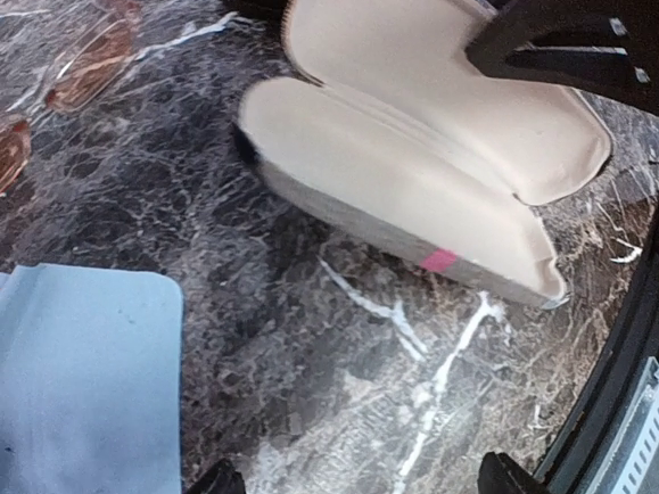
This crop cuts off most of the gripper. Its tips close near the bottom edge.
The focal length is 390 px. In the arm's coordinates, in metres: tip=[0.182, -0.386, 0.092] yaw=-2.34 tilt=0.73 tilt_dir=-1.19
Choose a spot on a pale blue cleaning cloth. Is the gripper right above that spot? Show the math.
Pale blue cleaning cloth: at (92, 337)
Spot straight below the gripper: (302, 431)
Offset right in the picture ~ -0.096 m
Offset up in the picture ~ 0.038 m
Picture right, in the arm's axes = (cos(yaw), sin(yaw)) = (cos(-2.34), sin(-2.34)) = (-0.696, -0.718)
Picture up, in the arm's axes = (-sin(yaw), cos(yaw)) = (0.718, -0.696)
Move = offset right * picture right + offset up * picture up = -0.096 * (-0.696, -0.718) + 0.038 * (0.718, -0.696) = (0.094, 0.042) m
Goal = tip + move = (0.182, -0.386) + (0.094, 0.042) = (0.276, -0.344) m
Distance to move = sqrt(0.094**2 + 0.042**2) = 0.103 m
Lined up (within 0.02 m)? 0.103 >= 0.02, so no
